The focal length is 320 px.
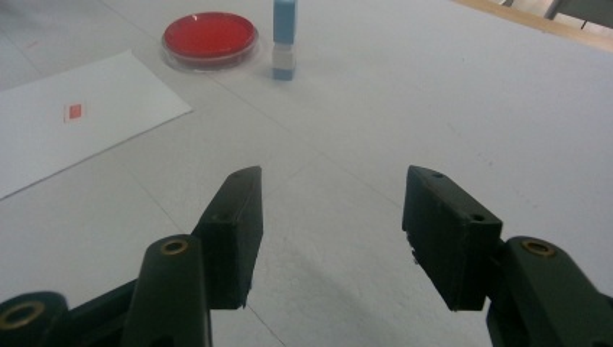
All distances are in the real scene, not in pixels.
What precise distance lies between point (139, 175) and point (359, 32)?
24.0 centimetres

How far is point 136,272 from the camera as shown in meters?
0.146

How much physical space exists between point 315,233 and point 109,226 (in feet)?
0.350

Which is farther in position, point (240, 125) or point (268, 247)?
point (240, 125)

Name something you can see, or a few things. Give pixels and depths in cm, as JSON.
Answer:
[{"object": "dish", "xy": [208, 38], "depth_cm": 26.4}, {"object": "stamp", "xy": [284, 38], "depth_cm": 22.6}]

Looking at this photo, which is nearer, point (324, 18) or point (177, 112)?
point (177, 112)

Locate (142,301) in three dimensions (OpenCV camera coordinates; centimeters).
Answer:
(-2.7, 2.1, 5.2)

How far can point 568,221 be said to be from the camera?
0.175 metres

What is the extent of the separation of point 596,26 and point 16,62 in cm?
195.0

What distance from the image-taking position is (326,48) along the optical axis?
11.22 inches

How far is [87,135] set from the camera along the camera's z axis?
0.203 metres

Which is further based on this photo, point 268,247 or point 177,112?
point 177,112

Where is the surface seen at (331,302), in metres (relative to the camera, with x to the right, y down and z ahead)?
(0.012, 0.058, 0.140)

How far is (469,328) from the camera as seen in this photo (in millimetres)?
136

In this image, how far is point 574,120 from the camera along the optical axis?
0.760 ft

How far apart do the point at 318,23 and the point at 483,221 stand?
29.8 cm

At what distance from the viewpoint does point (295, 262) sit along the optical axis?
152 millimetres

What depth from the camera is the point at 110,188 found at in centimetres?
17.6
